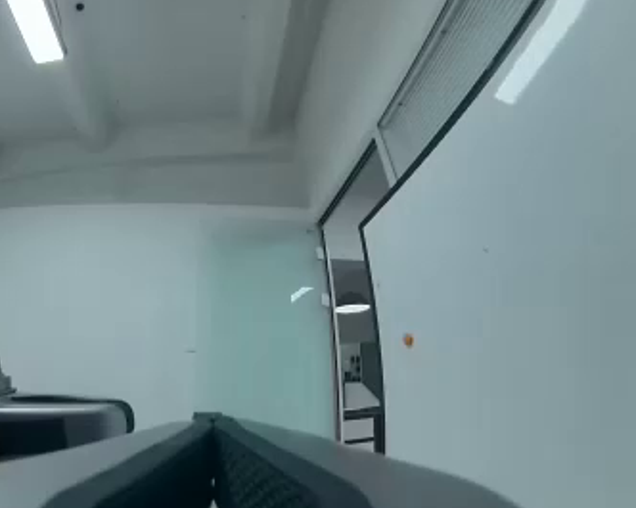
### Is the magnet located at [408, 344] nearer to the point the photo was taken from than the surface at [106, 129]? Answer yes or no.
yes

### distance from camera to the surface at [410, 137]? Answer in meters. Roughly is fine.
1.3

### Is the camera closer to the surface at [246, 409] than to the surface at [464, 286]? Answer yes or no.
no

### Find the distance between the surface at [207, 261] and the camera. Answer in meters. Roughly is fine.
1.9

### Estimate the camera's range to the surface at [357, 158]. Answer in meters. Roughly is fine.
1.7

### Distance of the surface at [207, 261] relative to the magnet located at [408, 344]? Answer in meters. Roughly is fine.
1.5

